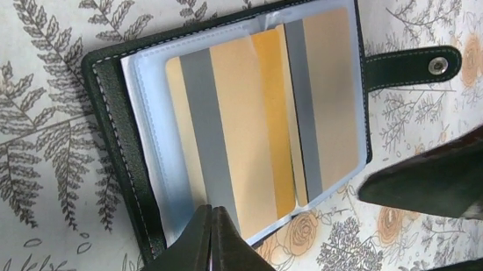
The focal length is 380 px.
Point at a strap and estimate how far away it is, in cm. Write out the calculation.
Location: (426, 65)
Edge pixels: (410, 50), (415, 83)
Size in pixels = sqrt((415 - 410)^2 + (83 - 50)^2) = 33 px
Real size ≈ 1.9 cm
Distance = focal length * real size / size in pixels = 380 * 1.9 / 33 = 21.9 cm
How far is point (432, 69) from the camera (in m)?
0.20
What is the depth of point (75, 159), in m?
0.12
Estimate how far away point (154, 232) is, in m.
0.14
